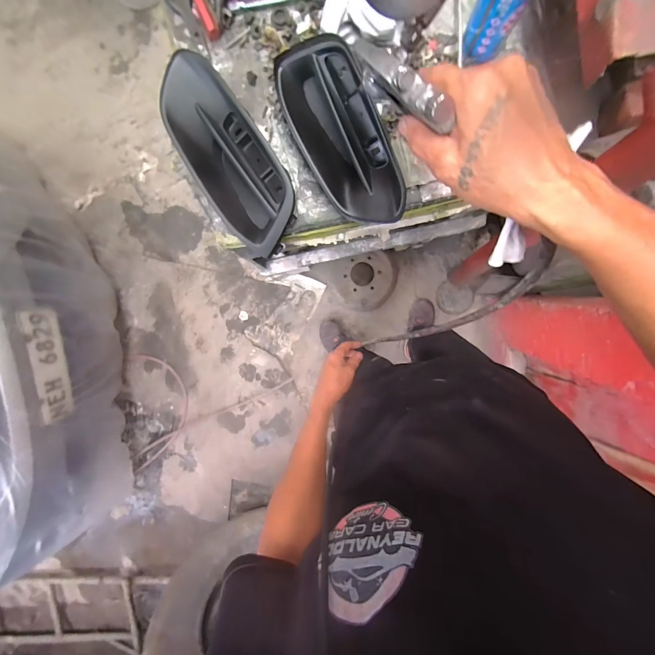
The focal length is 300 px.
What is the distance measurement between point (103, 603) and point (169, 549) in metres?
0.443

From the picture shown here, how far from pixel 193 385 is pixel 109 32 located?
1484 mm

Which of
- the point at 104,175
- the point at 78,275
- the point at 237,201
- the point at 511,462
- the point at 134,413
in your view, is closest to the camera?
the point at 511,462

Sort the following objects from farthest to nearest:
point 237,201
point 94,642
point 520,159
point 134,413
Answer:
point 94,642 → point 134,413 → point 237,201 → point 520,159

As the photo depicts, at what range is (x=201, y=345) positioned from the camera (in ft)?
4.518

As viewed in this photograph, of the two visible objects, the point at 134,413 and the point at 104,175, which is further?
the point at 134,413

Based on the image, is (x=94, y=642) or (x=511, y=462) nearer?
(x=511, y=462)

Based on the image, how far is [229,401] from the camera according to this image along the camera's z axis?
4.677 ft

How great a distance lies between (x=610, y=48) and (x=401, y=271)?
3.042ft

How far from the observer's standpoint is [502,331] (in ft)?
3.683

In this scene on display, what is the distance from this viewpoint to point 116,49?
1.227 metres

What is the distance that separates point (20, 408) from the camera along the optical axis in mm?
918

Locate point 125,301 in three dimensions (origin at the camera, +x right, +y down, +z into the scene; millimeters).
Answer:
(-904, -117, 1360)

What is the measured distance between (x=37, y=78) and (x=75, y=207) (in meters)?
0.515

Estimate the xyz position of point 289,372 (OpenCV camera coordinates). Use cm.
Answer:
(-17.5, 20.5, 138.4)

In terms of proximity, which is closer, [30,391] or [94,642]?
[30,391]

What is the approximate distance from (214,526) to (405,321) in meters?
1.367

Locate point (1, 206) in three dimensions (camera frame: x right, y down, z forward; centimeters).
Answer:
(-107.5, -40.0, 100.1)

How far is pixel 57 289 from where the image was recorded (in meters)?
1.068

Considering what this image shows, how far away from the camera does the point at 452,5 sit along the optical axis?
0.484 meters

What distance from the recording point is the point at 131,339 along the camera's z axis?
4.553ft

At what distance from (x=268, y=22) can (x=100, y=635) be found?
8.510 ft

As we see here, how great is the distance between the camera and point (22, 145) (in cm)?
127.1
